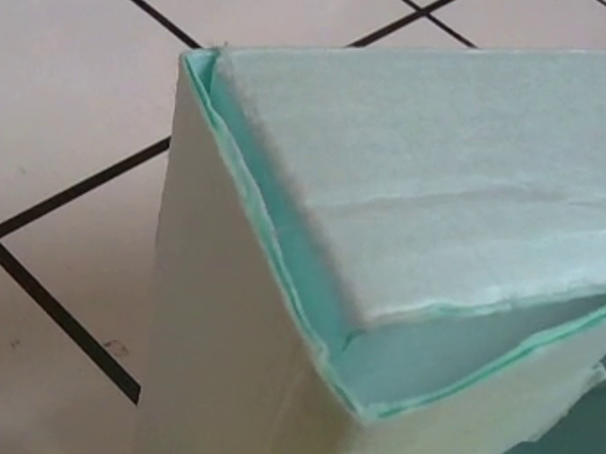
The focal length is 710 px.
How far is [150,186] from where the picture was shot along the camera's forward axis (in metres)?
0.196

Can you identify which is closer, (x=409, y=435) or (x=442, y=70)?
(x=409, y=435)

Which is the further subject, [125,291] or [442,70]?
[125,291]

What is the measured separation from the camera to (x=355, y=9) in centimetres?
28.4

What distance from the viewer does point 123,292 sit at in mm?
172

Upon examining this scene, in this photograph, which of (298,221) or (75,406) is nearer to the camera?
(298,221)

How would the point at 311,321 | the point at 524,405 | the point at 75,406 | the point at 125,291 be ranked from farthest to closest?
the point at 125,291 > the point at 75,406 > the point at 524,405 > the point at 311,321

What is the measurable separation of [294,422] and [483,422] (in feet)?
0.082

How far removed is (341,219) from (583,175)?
30 millimetres

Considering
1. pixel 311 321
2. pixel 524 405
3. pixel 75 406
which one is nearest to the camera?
pixel 311 321

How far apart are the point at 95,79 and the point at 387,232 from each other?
178 millimetres

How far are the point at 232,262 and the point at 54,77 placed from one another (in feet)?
0.555

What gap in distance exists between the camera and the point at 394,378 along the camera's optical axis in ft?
0.199

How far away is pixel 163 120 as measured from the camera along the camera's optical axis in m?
0.215

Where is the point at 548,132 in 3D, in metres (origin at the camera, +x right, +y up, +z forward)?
(0.027, 0.010, 0.080)

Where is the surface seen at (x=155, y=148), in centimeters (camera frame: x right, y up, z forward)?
(-4.3, 2.3, 20.7)

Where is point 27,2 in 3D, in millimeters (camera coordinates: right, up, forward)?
(-90, 73, 235)

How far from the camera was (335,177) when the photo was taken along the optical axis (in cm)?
6.6

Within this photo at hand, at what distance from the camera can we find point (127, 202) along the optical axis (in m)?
0.191

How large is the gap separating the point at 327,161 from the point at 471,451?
0.039m

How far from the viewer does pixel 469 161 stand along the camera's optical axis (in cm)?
7.3

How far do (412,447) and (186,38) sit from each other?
0.203m

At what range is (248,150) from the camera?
0.068 m
